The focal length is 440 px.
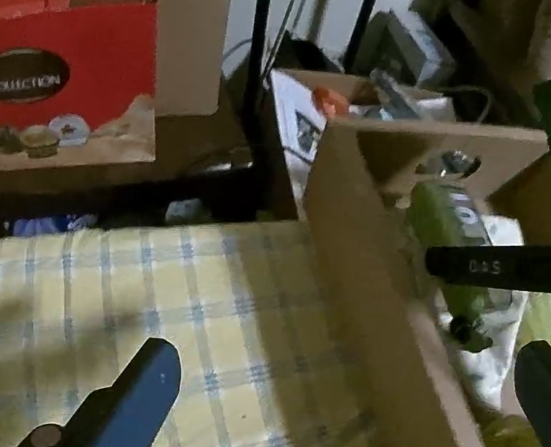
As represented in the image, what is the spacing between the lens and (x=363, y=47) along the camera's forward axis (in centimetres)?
99.6

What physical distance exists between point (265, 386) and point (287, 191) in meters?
0.32

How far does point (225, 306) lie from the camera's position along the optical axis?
28.8 cm

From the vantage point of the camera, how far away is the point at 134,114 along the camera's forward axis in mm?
519

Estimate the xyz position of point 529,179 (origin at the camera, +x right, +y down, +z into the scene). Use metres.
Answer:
(0.234, -0.042, 0.365)

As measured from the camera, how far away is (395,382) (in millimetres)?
219

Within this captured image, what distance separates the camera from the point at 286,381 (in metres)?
0.26

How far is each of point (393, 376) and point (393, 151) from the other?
6.32 inches

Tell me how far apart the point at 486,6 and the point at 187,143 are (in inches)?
27.36

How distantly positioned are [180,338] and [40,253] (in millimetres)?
118

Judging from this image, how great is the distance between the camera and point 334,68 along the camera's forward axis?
33.75 inches

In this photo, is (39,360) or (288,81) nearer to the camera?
(39,360)

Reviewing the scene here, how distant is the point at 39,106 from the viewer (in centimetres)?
46.5

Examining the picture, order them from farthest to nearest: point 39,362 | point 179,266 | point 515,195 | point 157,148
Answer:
point 157,148 → point 515,195 → point 179,266 → point 39,362

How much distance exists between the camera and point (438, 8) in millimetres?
886

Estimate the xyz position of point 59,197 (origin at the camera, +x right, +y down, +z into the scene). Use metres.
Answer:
(-0.292, -0.034, 0.548)

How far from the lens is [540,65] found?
686 millimetres

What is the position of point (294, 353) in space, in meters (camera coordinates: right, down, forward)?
(0.011, 0.082, 0.275)

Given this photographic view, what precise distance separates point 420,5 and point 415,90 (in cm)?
37.7

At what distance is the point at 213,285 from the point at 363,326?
103 millimetres

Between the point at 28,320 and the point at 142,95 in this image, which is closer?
the point at 28,320

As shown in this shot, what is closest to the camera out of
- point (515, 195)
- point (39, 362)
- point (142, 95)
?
point (39, 362)

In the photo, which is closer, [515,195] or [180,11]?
[515,195]
